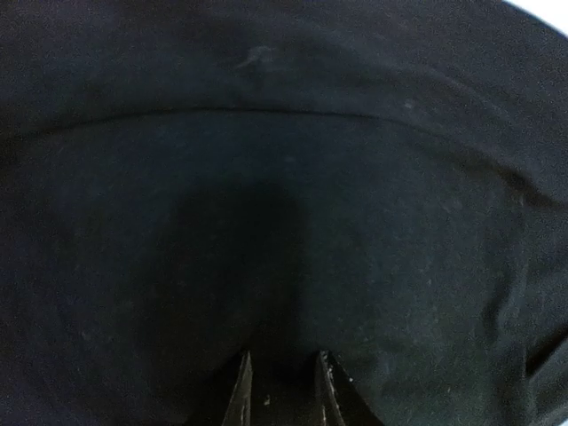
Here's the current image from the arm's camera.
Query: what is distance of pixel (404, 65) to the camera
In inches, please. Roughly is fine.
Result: Measured from the camera, pixel (404, 65) is 4 in away.
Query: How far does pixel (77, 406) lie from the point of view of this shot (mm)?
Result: The distance between the lens and pixel (77, 406) is 81 mm.
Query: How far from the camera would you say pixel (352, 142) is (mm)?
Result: The depth of pixel (352, 142) is 104 mm.
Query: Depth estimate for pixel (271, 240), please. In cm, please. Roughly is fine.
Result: The distance between the lens and pixel (271, 240) is 10 cm.
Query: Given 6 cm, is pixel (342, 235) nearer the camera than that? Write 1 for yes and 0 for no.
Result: 0
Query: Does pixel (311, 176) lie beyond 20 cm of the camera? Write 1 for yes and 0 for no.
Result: 0
